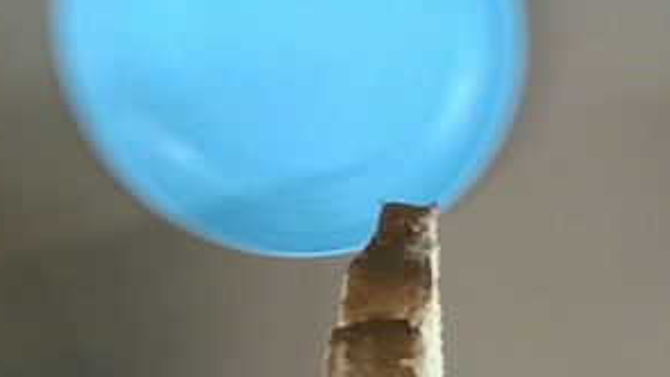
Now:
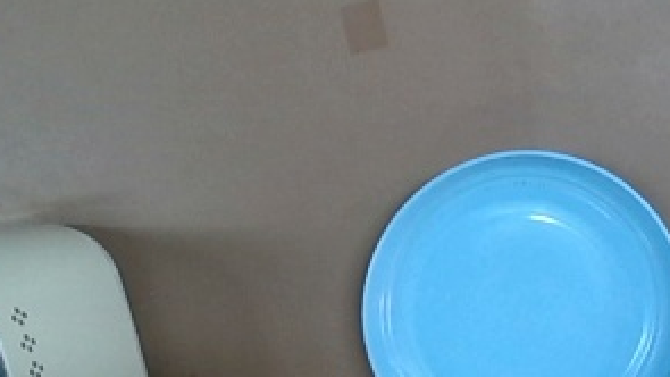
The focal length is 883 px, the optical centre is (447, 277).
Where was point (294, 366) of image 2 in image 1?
[7, 147]
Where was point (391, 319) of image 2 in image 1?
[116, 70]
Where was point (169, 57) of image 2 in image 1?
out of view
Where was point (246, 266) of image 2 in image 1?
out of view
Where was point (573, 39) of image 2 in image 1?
out of view
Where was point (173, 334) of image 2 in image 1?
out of view
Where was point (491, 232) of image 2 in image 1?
out of view
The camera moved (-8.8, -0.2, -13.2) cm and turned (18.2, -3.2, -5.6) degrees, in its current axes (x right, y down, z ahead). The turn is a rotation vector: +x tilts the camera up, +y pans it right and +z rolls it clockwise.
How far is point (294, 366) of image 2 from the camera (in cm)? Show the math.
Match in image 1: (7, 147)
Lens distortion: small
Corrected for the turn = (7, 147) rotated by (-18.2, 3.2, 5.6) degrees = (69, 390)
Shift in x = 69 - 294 = -225 px
Pixels from centre = 69 - 447 = -378 px
Depth = (focal length * move right - pixels from centre * move ahead) / shift = (883 * (-8.8) - (-378) * (-13.2)) / (-225) = (-7770.4 - 4989.6) / (-225) = -12760 / (-225) = 56.7 cm
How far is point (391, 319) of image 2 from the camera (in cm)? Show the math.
Match in image 1: (116, 70)
Lens distortion: small
Corrected for the turn = (116, 70) rotated by (-18.2, 3.2, 5.6) degrees = (187, 328)
Shift in x = 187 - 391 = -204 px
Pixels from centre = 187 - 447 = -260 px
Depth = (focal length * move right - pixels from centre * move ahead) / shift = (883 * (-8.8) - (-260) * (-13.2)) / (-204) = (-7770.4 - 3432) / (-204) = -11202.4 / (-204) = 54.9 cm
